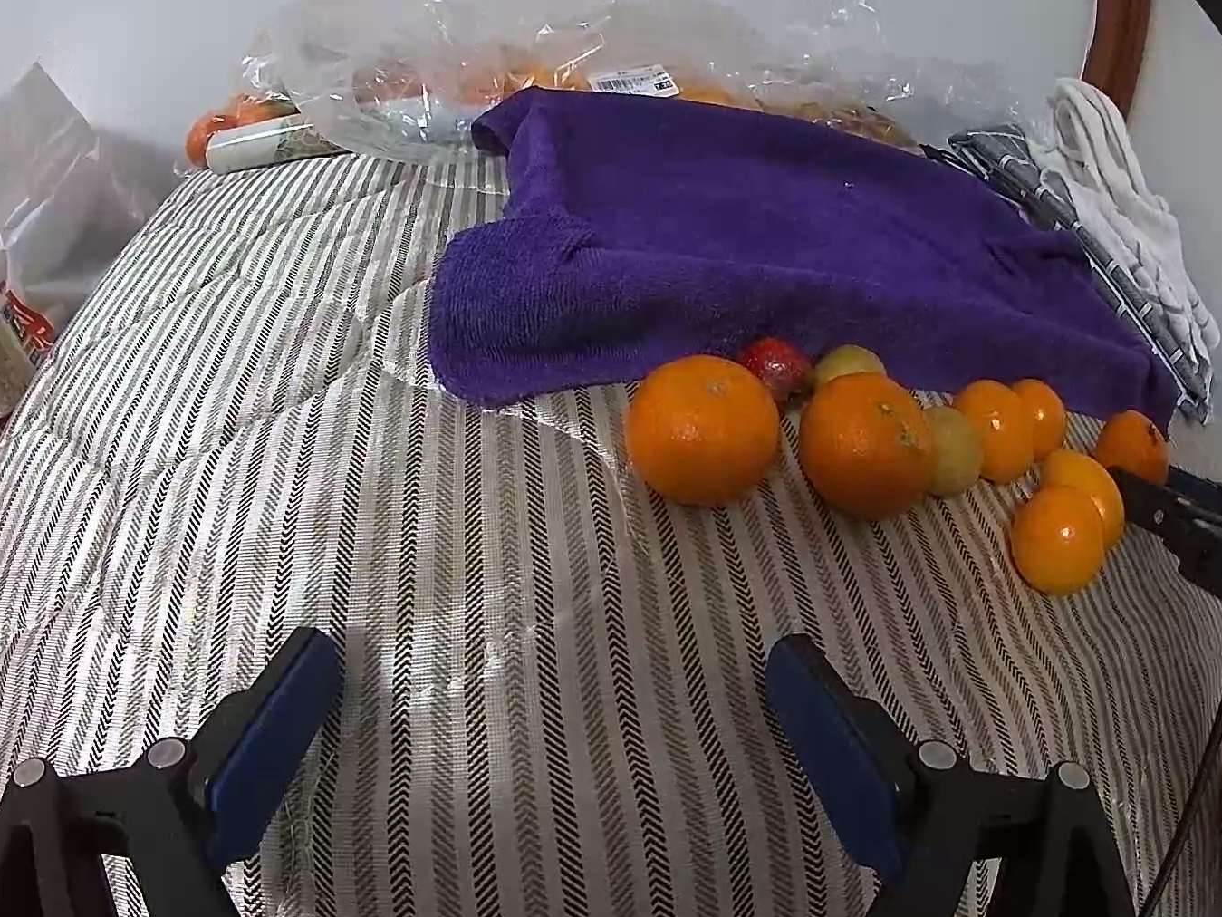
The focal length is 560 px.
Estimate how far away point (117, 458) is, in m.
0.142
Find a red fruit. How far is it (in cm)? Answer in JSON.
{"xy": [770, 359], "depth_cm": 15.0}
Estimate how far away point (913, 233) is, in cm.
25.5
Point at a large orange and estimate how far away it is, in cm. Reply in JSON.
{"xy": [699, 416], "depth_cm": 12.4}
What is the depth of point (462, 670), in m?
0.112
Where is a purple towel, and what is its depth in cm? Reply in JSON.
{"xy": [659, 232], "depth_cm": 21.8}
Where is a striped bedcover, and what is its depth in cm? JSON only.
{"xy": [553, 813], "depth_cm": 9.4}
